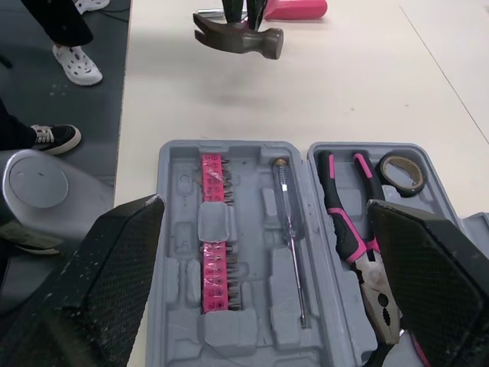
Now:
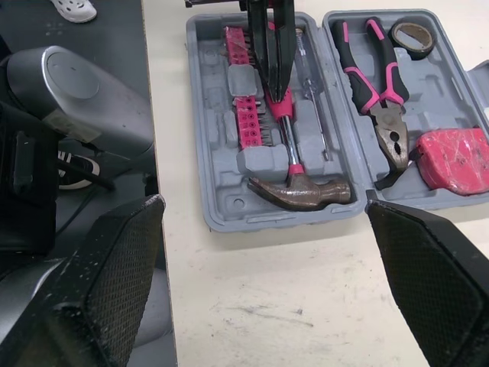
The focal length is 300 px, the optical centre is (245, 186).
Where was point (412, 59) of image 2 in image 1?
[402, 196]
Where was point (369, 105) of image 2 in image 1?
[355, 257]
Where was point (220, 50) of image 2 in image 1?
[195, 177]
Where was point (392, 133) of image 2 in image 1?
[380, 295]
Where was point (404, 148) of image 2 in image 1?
[394, 317]
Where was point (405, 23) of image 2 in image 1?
[394, 156]
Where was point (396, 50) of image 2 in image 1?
[384, 188]
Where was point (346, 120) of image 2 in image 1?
[328, 278]
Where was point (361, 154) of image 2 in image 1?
[343, 324]
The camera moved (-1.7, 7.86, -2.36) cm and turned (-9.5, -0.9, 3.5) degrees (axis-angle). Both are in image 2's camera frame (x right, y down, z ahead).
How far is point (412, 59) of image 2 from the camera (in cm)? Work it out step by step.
Match in image 1: (402, 196)
Lens distortion: small
With the camera's turn undone = (402, 196) rotated by (9.5, 0.9, -3.5) degrees = (409, 136)
Disparity in y = 136 - 59 = 77 px
Pixels from centre = 136 - 186 = -50 px
Depth = (focal length · move down - pixels from centre · move ahead) / disparity = (300 · 7.86 - (-50) · (-2.36)) / 77 = (2358 - 118) / 77 = 2240 / 77 = 29.1 cm
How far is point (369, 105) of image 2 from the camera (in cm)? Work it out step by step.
Match in image 1: (355, 257)
Lens distortion: small
With the camera's turn undone = (355, 257) rotated by (9.5, 0.9, -3.5) degrees = (360, 199)
Disparity in y = 199 - 105 = 94 px
Pixels from centre = 199 - 186 = 13 px
Depth = (focal length · move down - pixels from centre · move ahead) / disparity = (300 · 7.86 - 13 · (-2.36)) / 94 = (2358 - (-30.68)) / 94 = 2388.68 / 94 = 25.4 cm
